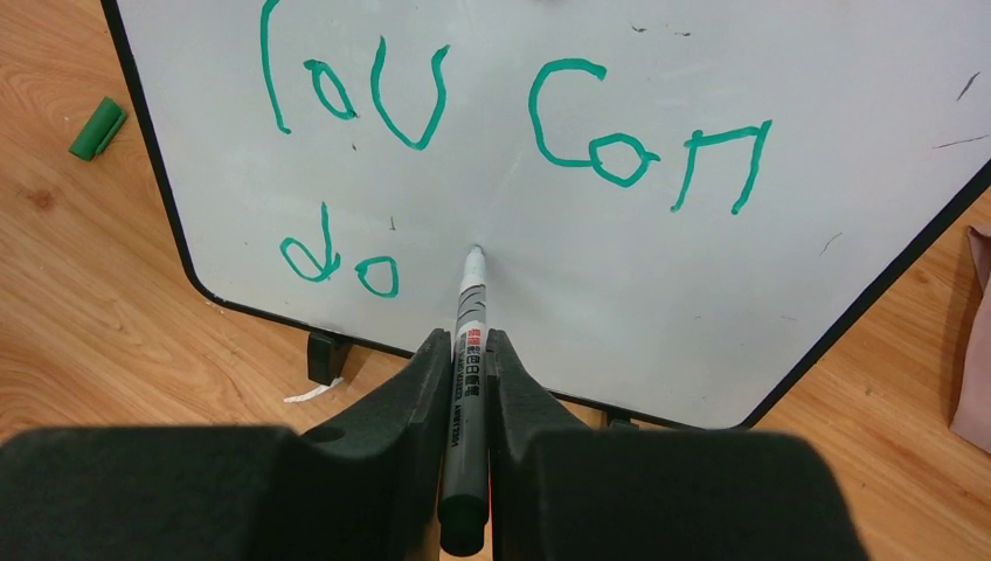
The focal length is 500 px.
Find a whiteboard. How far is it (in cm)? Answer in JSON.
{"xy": [693, 158], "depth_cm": 16.8}
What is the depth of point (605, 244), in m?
0.197
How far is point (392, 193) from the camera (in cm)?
20.1
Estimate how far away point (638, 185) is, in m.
0.178
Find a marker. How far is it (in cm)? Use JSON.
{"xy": [463, 513], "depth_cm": 9.0}
